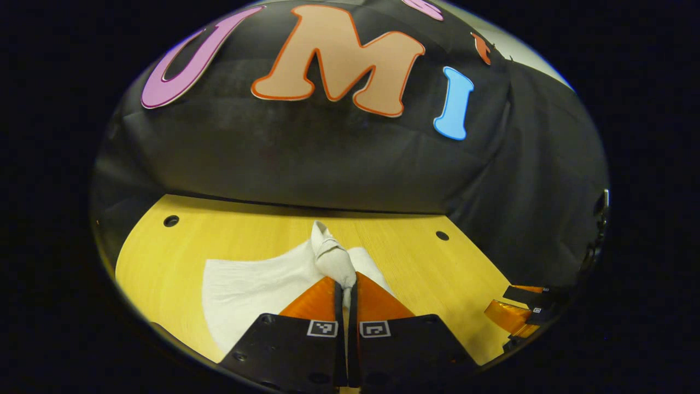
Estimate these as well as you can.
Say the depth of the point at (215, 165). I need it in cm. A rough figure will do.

approx. 30 centimetres

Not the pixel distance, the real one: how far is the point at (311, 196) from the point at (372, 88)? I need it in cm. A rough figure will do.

approx. 33 centimetres

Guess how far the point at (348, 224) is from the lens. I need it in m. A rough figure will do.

approx. 0.48 metres

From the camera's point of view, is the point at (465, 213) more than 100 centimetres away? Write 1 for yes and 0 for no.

0

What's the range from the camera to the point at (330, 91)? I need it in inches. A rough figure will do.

approx. 11 inches

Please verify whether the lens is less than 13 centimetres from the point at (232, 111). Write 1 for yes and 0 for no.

0

